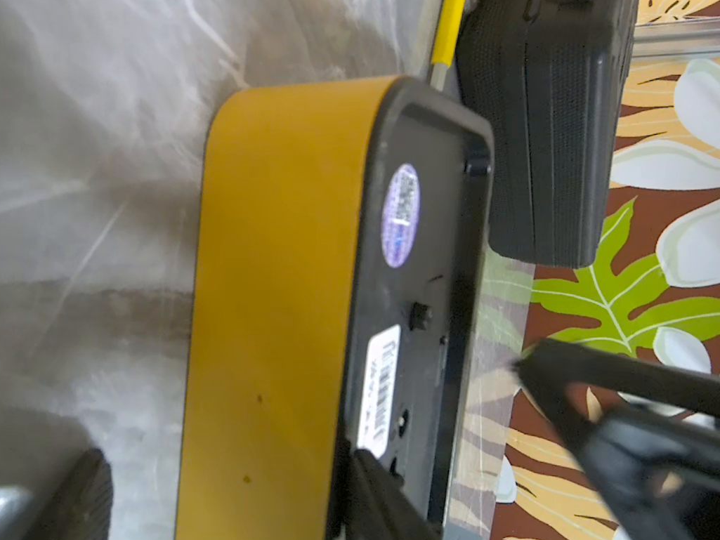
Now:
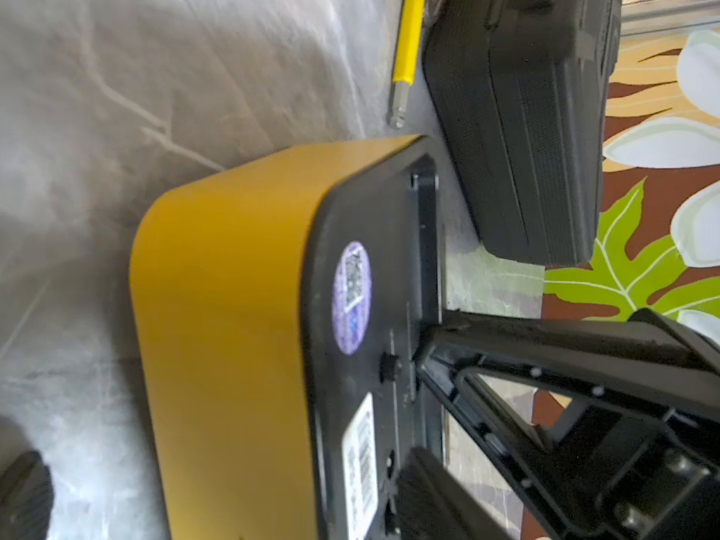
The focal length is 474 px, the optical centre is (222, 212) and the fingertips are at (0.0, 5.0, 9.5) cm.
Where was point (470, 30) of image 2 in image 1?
[508, 22]
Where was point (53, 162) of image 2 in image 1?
[142, 78]
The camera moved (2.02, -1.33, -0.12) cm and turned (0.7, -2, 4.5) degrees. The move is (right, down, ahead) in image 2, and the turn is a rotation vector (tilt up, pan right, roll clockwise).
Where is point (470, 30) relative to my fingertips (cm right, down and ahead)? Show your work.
Match in image 1: (508, 22)
Lens distortion: small
Corrected for the turn = (508, 22) rotated by (-0.7, 2, -4.5) degrees = (513, 2)
Shift in x = 513 - 470 = 43 px
Pixels from centre = 513 - 222 = 291 px
Depth = (focal length × move right - pixels from centre × move ahead) / shift = (474 × 2.02 - 291 × (-0.12)) / 43 = (957.48 - (-34.92)) / 43 = 992.4 / 43 = 23.1 cm
Right of the camera ≈ 12.2 cm
Down from the camera ≈ -8.3 cm
Offset = (right, down, depth) - fingertips = (12.2, -8.3, 23.1) - (0.0, 5.0, 9.5) = (12.2, -13.3, 13.6) cm
Between the fingers? no
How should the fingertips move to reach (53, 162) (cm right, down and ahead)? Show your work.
Match in image 1: (142, 78)
Lens distortion: small
Corrected for the turn = (142, 78) rotated by (-0.7, 2, -4.5) degrees = (149, 91)
Shift in x = 149 - 53 = 96 px
Pixels from centre = 149 - 222 = -73 px
Depth = (focal length × move right - pixels from centre × move ahead) / shift = (474 × 2.02 - (-73) × (-0.12)) / 96 = (957.48 - 8.76) / 96 = 948.72 / 96 = 9.9 cm
Right of the camera = (x - centre x) × depth / focal length = (53 - 222) × 9.9 / 474 = -3.5 cm
Down from the camera = (y - centre y) × depth / focal length = (162 - 212) × 9.9 / 474 = -1.0 cm
Offset = (right, down, depth) - fingertips = (-3.5, -1.0, 9.9) - (0.0, 5.0, 9.5) = (-3.5, -6.0, 0.4) cm
Between the fingers? no
